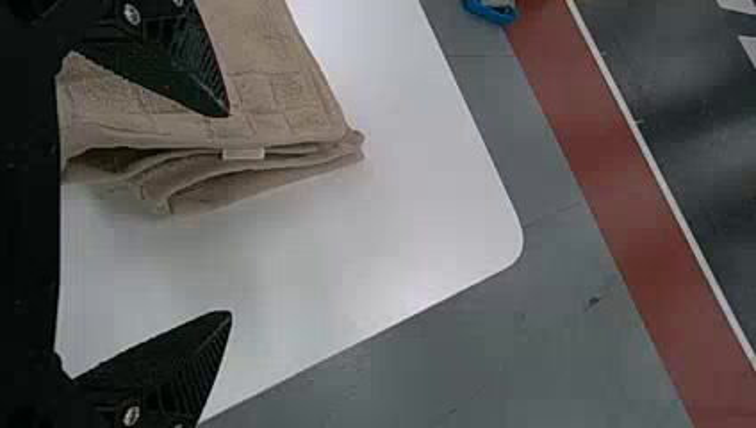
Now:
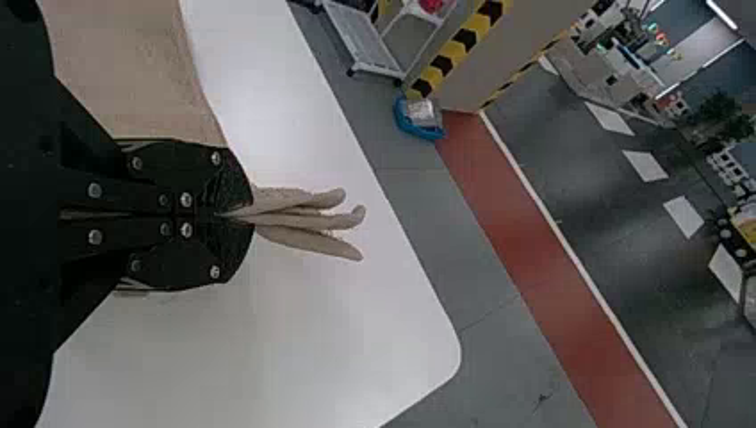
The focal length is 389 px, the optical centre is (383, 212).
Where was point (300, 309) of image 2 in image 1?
[348, 180]
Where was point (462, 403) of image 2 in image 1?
[512, 298]
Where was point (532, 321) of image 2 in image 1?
[594, 226]
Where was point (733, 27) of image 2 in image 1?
out of view
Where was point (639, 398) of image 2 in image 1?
[699, 308]
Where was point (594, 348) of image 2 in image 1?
[659, 257]
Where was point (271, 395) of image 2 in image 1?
[317, 263]
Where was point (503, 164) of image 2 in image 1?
[583, 53]
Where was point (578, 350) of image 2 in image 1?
[640, 257]
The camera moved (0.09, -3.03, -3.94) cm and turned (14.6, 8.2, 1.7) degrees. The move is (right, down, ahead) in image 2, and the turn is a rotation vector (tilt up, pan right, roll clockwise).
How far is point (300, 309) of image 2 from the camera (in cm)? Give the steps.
Match in image 1: (348, 180)
Lens distortion: small
Without the rotation = (348, 180) rotated by (-14.6, -8.2, -1.7) degrees = (290, 282)
Shift in y = 282 − 309 = -27 px
Pixels from centre = 282 − 212 = 70 px
Depth = (focal length × move down − pixels from centre × move ahead) / shift = (389 × (-3.03) − 70 × (-3.94)) / (-27) = (-1178.67 − (-275.8)) / (-27) = -902.87 / (-27) = 33.4 cm
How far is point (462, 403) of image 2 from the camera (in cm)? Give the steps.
Match in image 1: (512, 298)
Lens distortion: small
Without the rotation = (512, 298) rotated by (-14.6, -8.2, -1.7) degrees = (465, 402)
Shift in x = 465 − 462 = 3 px, too small to triangulate
Estimated depth ≈ 140.1 cm
